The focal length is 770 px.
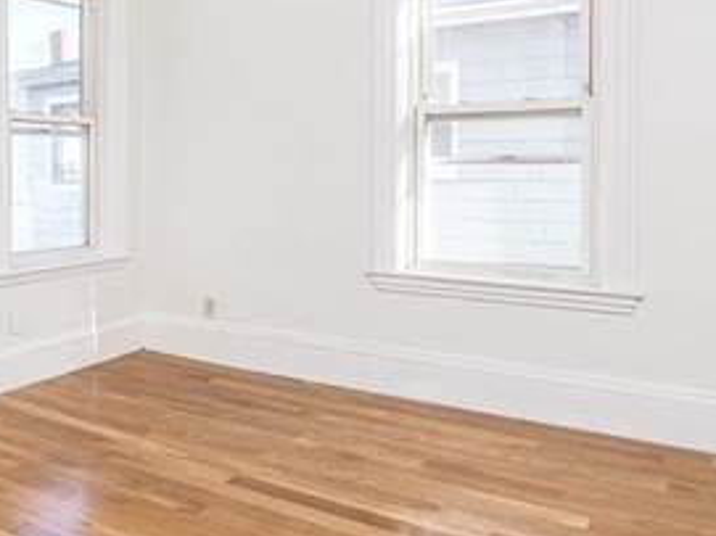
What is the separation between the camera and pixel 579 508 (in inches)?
113

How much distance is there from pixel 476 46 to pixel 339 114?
0.73 metres

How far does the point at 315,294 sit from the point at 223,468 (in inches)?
52.4

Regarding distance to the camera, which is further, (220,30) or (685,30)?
(220,30)

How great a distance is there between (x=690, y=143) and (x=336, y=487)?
1.92m

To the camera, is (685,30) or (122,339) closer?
(685,30)

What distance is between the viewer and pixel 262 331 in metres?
4.24

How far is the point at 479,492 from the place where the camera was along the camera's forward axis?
116 inches

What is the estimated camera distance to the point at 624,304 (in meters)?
3.51

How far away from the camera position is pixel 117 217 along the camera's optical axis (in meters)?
4.31

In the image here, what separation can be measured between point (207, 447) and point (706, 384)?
1964 millimetres

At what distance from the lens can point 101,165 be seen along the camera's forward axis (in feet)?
13.8

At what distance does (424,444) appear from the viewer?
132 inches

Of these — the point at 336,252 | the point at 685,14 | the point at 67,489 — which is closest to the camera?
the point at 67,489

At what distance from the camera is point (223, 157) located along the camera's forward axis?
4.23 m

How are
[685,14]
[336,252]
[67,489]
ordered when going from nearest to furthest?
[67,489]
[685,14]
[336,252]

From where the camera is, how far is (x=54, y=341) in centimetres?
390

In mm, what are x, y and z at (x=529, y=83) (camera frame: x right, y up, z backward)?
(746, 856, -3653)

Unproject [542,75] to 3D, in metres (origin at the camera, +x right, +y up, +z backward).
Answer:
(0.80, 0.88, -3.63)

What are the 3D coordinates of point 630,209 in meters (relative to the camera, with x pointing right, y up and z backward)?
(1.06, 0.26, -3.46)

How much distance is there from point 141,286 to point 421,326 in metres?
1.71

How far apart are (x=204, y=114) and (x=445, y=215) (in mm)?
1439

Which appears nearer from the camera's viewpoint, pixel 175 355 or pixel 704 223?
pixel 704 223
